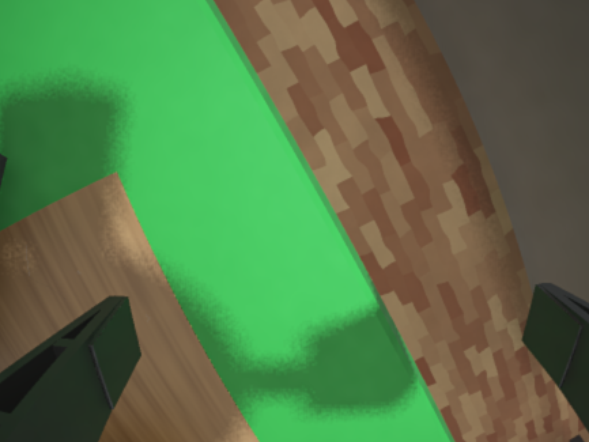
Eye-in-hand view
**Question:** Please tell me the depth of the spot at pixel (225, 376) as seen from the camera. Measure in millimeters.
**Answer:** Looks like 130 millimeters.

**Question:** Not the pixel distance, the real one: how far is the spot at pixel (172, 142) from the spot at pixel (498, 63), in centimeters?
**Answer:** Roughly 58.4 centimeters in a straight line.

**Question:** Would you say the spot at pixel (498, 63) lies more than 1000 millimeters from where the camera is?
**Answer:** nope

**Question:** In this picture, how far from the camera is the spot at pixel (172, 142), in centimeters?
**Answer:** Somewhere near 10.7 centimeters.

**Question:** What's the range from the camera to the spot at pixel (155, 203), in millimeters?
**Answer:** Around 112 millimeters.

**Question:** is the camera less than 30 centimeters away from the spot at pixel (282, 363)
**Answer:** yep

